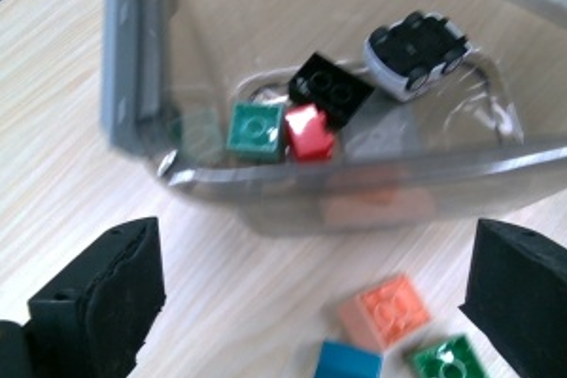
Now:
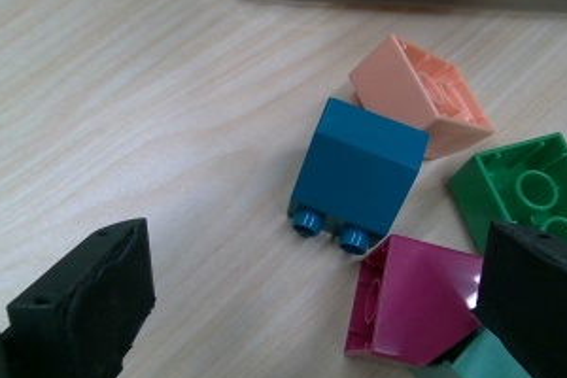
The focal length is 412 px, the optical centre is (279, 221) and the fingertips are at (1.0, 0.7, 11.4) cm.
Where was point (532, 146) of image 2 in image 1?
[447, 345]
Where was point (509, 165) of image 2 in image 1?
[436, 356]
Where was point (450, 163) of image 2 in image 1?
[405, 343]
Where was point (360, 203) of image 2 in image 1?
out of view
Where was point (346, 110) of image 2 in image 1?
[335, 348]
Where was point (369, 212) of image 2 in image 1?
out of view
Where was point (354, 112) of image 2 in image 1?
[339, 349]
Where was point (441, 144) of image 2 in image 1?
[395, 338]
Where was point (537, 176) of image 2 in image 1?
[452, 364]
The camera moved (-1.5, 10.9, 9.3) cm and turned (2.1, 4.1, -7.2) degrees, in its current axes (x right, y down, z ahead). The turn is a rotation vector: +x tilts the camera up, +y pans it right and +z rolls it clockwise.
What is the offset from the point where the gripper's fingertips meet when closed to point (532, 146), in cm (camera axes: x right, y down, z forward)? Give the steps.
In image 1: (447, 345)
Lens distortion: small
With the camera's turn undone = (447, 345) rotated by (-2.1, -4.1, 7.2) degrees = (398, 376)
Disparity in y = 376 - 146 = 230 px
Pixels from centre = 376 - 221 = 155 px
Depth = (focal length · move down - pixels from centre · move ahead) / disparity = (412 · 10.9 - 155 · 9.3) / 230 = (4490.8 - 1441.5) / 230 = 3049.3 / 230 = 13.3 cm
Right of the camera = (x - centre x) · depth / focal length = (532 - 279) · 13.3 / 412 = 8.2 cm
Down from the camera = (y - centre y) · depth / focal length = (146 - 221) · 13.3 / 412 = -2.4 cm
Offset = (right, down, depth) - fingertips = (8.2, -2.4, 13.3) - (1.0, 0.7, 11.4) = (7.2, -3.1, 1.9) cm
Would closing now pinch that exact spot? no
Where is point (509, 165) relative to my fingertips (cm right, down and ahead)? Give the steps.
In image 1: (436, 356)
Lens distortion: small
With the camera's turn undone = (436, 356) rotated by (-2.1, -4.1, 7.2) degrees = (386, 386)
Disparity in y = 386 - 165 = 221 px
Pixels from centre = 386 - 221 = 165 px
Depth = (focal length · move down - pixels from centre · move ahead) / disparity = (412 · 10.9 - 165 · 9.3) / 221 = (4490.8 - 1534.5) / 221 = 2956.3 / 221 = 13.4 cm
Right of the camera = (x - centre x) · depth / focal length = (509 - 279) · 13.4 / 412 = 7.5 cm
Down from the camera = (y - centre y) · depth / focal length = (165 - 221) · 13.4 / 412 = -1.8 cm
Offset = (right, down, depth) - fingertips = (7.5, -1.8, 13.4) - (1.0, 0.7, 11.4) = (6.5, -2.5, 2.0) cm
Would closing now pinch that exact spot? no
